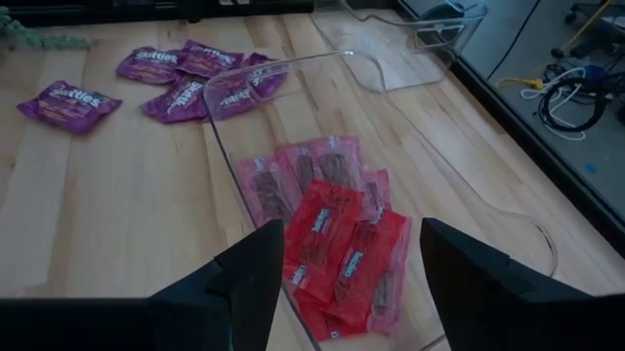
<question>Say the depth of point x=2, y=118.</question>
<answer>It's 350mm away.</answer>
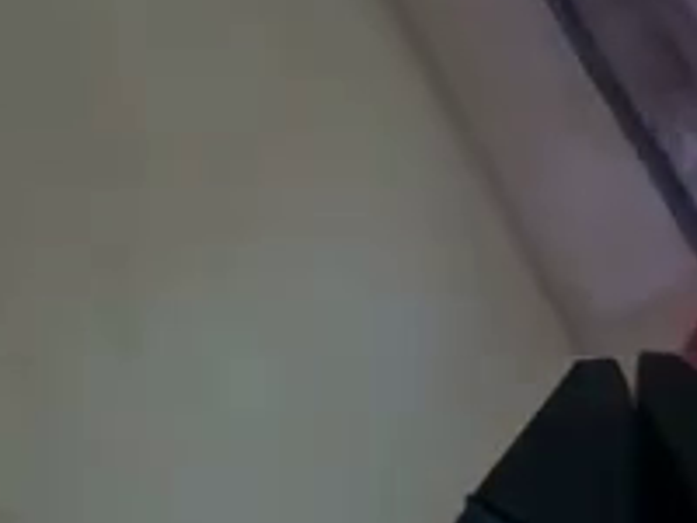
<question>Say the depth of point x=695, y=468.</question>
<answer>It's 78mm away.</answer>
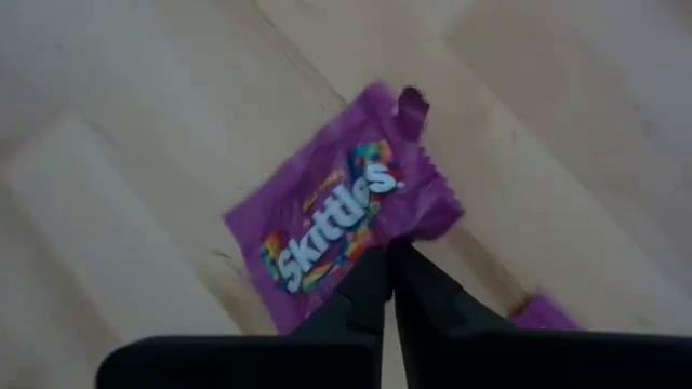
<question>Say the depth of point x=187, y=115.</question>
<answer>It's 148mm away.</answer>
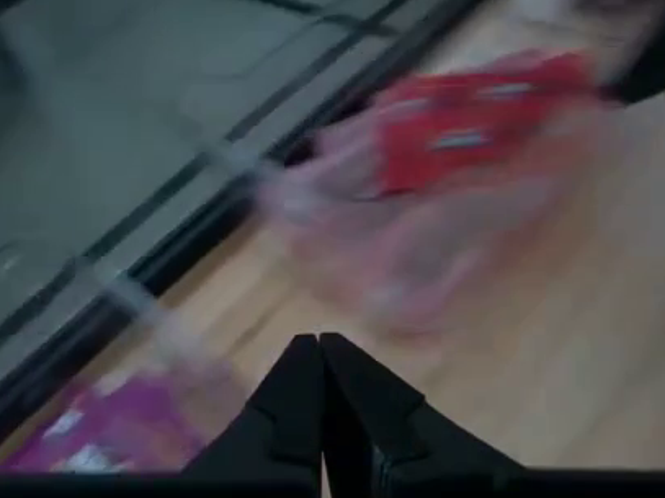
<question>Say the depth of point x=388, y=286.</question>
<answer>It's 297mm away.</answer>
